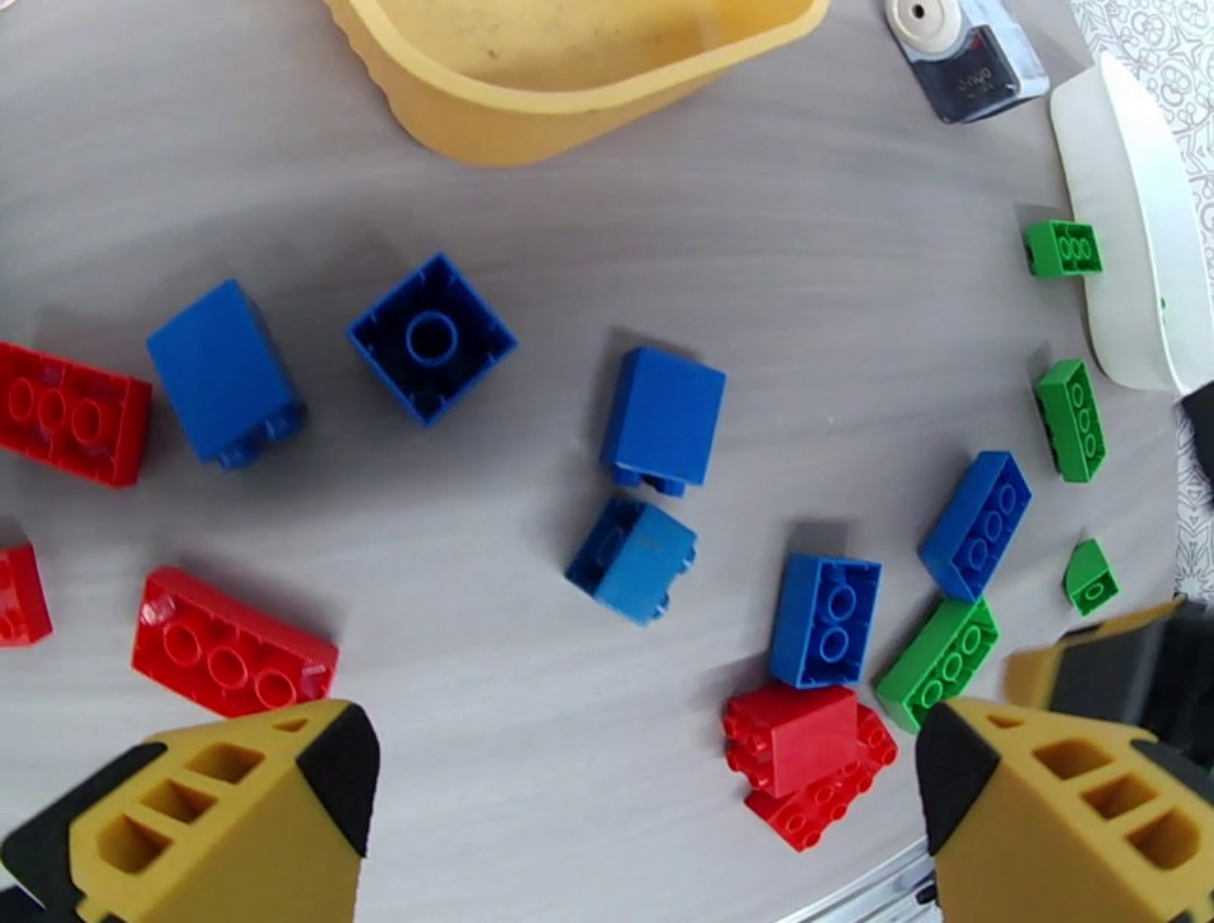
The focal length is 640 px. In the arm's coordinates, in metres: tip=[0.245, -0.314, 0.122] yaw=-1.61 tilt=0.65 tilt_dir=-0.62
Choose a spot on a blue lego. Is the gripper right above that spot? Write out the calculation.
Blue lego: pixel (668, 395)
Going straight down, the gripper lands at: (493, 615)
Error right in the picture ≈ 0.050 m
Error up in the picture ≈ 0.070 m
Picture right, in the arm's axes = (cos(yaw), sin(yaw)) = (cos(-1.61), sin(-1.61)) = (-0.039, -0.999)
Picture up, in the arm's axes = (-sin(yaw), cos(yaw)) = (0.999, -0.039)
Move = error right × picture right + error up × picture up = 0.050 × (-0.039, -0.999) + 0.070 × (0.999, -0.039) = (0.068, -0.053) m
Goal = tip + move = (0.245, -0.314) + (0.068, -0.053) = (0.313, -0.367) m
Length of the move = √(0.068² + (-0.053)²) = 0.086 m
Lined up (within 0.02 m)? 0.086 ≥ 0.02, so no
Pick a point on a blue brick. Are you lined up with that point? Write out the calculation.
Blue brick: pixel (229, 389)
Going straight down, the gripper lands at: (493, 615)
Error right in the picture ≈ -0.079 m
Error up in the picture ≈ 0.065 m
Picture right, in the arm's axes = (cos(yaw), sin(yaw)) = (cos(-1.61), sin(-1.61)) = (-0.039, -0.999)
Picture up, in the arm's axes = (-sin(yaw), cos(yaw)) = (0.999, -0.039)
Move = error right × picture right + error up × picture up = -0.079 × (-0.039, -0.999) + 0.065 × (0.999, -0.039) = (0.068, 0.076) m
Goal = tip + move = (0.245, -0.314) + (0.068, 0.076) = (0.313, -0.238) m
Length of the move = √(0.068² + 0.076²) = 0.102 m
Lined up (within 0.02 m)? 0.102 ≥ 0.02, so no
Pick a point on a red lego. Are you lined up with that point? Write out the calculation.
Red lego: pixel (204, 645)
Going straight down, the gripper lands at: (493, 615)
Error right in the picture ≈ -0.092 m
Error up in the picture ≈ -0.006 m
Picture right, in the arm's axes = (cos(yaw), sin(yaw)) = (cos(-1.61), sin(-1.61)) = (-0.039, -0.999)
Picture up, in the arm's axes = (-sin(yaw), cos(yaw)) = (0.999, -0.039)
Move = error right × picture right + error up × picture up = -0.092 × (-0.039, -0.999) + (-0.006) × (0.999, -0.039) = (-0.002, 0.092) m
Goal = tip + move = (0.245, -0.314) + (-0.002, 0.092) = (0.243, -0.222) m
Length of the move = √((-0.002)² + 0.092²) = 0.092 m
Lined up (within 0.02 m)? 0.092 ≥ 0.02, so no
